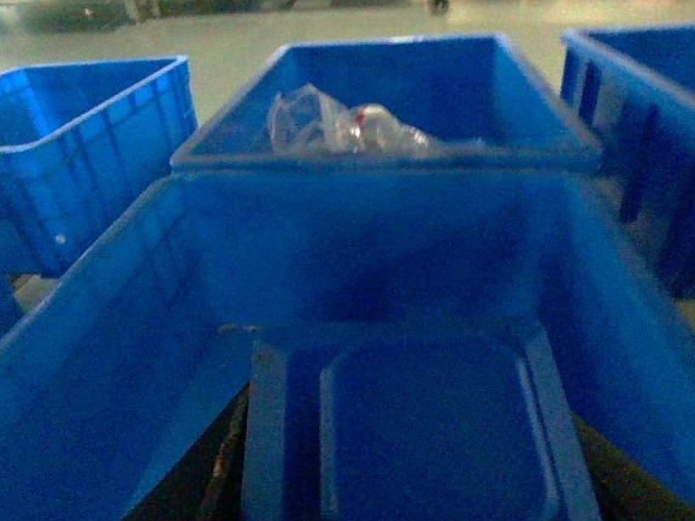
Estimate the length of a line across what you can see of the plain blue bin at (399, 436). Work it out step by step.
Physical size ≈ 4.6 cm
Edge pixels: (247, 436), (576, 438)
Apparent size = √((576 - 247)² + (438 - 436)²) = 329 px
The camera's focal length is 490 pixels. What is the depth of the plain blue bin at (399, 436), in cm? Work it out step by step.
Depth = focal length · physical size / apparent size = 490 · 4.6 / 329 = 6.9 cm
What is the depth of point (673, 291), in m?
0.457
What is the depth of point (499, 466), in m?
0.064
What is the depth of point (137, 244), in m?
0.339
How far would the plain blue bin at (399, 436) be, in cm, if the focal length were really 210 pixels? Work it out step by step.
Depth = focal length · physical size / apparent size = 210 · 4.6 / 329 = 2.9 cm
